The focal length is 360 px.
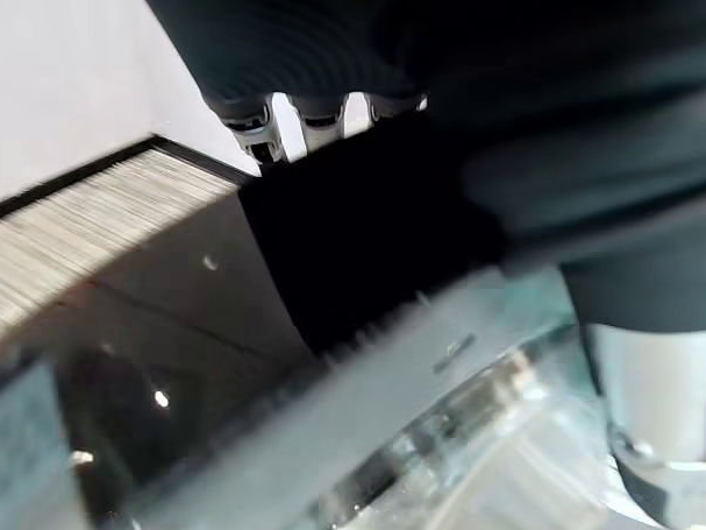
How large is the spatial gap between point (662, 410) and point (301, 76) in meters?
0.117

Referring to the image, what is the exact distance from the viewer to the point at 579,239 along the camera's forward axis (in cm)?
6.8

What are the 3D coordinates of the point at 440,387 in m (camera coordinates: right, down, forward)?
(0.029, 0.041, 0.119)

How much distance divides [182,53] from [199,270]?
6.6 cm

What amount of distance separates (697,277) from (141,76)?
1171 mm

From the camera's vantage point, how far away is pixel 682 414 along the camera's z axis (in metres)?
0.090

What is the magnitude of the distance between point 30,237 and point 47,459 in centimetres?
92.1

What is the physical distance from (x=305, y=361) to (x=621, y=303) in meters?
0.078

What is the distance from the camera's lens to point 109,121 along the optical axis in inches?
38.30

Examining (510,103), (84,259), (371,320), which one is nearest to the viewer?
(510,103)

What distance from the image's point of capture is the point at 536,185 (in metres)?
0.065

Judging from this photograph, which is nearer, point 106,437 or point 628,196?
point 628,196

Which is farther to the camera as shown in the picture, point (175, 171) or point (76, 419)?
point (175, 171)

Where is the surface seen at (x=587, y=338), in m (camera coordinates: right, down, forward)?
(0.059, 0.019, 0.089)

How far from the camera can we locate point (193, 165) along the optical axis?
1071 mm

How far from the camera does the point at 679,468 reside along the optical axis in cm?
10.2

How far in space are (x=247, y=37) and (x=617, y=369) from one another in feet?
0.356

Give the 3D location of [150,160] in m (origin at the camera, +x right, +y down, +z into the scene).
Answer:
(-0.570, -0.294, 1.080)

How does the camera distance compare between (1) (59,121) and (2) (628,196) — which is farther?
(1) (59,121)

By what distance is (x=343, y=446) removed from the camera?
0.387 feet

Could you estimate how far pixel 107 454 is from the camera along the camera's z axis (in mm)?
110

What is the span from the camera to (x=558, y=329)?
0.372 feet

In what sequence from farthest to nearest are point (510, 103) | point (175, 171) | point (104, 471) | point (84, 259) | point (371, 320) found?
point (175, 171)
point (84, 259)
point (104, 471)
point (371, 320)
point (510, 103)
